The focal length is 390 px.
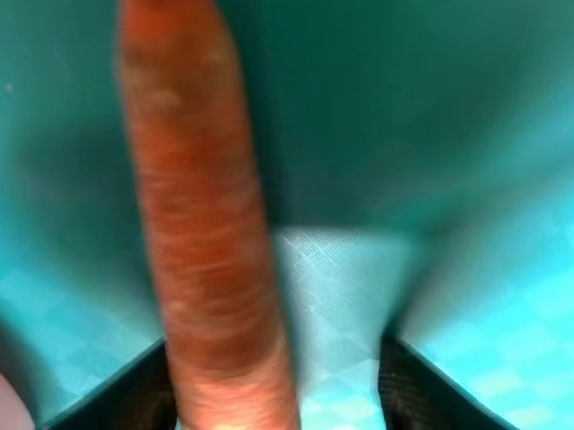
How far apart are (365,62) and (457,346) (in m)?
0.075

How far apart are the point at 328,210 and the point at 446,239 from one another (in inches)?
0.97

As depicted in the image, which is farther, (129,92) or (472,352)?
(472,352)

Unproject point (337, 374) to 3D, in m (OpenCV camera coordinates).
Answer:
(0.014, 0.042, 0.103)

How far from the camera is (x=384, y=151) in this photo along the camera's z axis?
2.56 inches

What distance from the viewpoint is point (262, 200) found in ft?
0.222

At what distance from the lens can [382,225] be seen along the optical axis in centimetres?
7.4

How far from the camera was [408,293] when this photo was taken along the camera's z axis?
85mm

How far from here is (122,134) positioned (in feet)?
0.197

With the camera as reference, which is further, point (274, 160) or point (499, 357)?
point (499, 357)

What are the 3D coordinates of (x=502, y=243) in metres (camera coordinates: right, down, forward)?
(0.042, 0.005, 0.075)

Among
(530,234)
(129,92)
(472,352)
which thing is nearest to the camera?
(129,92)

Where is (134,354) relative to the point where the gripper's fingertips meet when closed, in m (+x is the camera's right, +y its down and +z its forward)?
(-0.036, 0.000, 0.000)

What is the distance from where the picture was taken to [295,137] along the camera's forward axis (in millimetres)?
62

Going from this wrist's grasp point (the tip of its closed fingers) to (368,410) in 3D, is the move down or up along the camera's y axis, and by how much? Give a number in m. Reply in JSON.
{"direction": "down", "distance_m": 0.023}

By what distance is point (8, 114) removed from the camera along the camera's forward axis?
2.36 inches

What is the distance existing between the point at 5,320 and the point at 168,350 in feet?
0.145

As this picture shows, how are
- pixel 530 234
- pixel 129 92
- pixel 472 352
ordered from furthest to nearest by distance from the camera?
1. pixel 472 352
2. pixel 530 234
3. pixel 129 92

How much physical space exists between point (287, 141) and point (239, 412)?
0.053 metres

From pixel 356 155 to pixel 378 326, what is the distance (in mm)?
45

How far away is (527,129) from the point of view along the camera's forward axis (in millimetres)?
61

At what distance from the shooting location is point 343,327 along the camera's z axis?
9.1 cm

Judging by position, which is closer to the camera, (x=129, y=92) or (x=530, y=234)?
(x=129, y=92)

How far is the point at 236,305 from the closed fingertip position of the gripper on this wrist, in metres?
0.034

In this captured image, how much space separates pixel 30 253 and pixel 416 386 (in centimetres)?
7.8

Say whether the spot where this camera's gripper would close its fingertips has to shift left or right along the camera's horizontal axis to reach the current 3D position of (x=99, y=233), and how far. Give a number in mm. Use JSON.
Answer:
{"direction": "left", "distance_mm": 34}

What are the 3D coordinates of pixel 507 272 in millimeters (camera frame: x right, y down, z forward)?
(46, 12, 81)
